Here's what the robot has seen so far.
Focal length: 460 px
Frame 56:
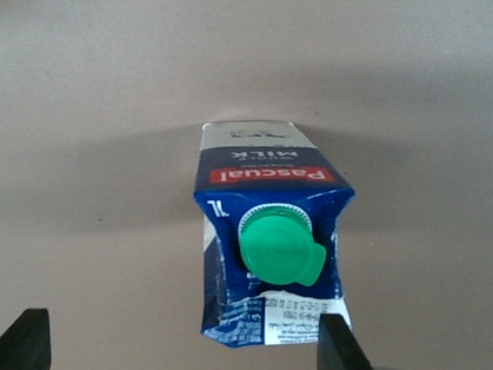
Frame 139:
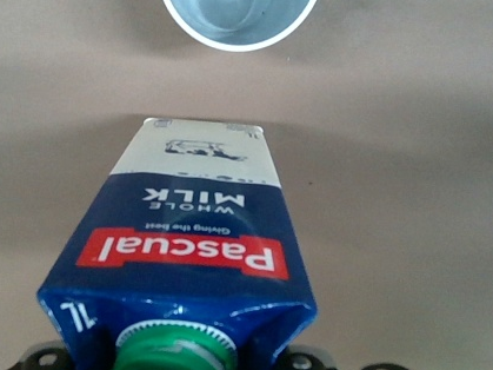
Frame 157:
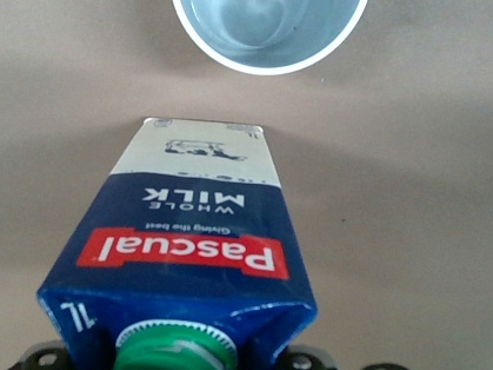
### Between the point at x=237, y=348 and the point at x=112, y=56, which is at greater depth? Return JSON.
{"estimate": "point at x=112, y=56"}

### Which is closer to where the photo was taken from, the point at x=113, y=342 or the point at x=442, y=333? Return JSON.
{"estimate": "point at x=113, y=342"}

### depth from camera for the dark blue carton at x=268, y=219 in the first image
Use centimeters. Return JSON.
{"estimate_cm": 19.3}

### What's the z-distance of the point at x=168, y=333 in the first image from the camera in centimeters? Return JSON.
{"estimate_cm": 43.4}

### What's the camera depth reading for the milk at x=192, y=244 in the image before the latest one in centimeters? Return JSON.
{"estimate_cm": 13.1}

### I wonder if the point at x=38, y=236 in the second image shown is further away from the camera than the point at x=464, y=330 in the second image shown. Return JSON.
{"estimate": false}

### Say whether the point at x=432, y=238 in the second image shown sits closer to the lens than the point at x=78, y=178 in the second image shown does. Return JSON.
{"estimate": false}

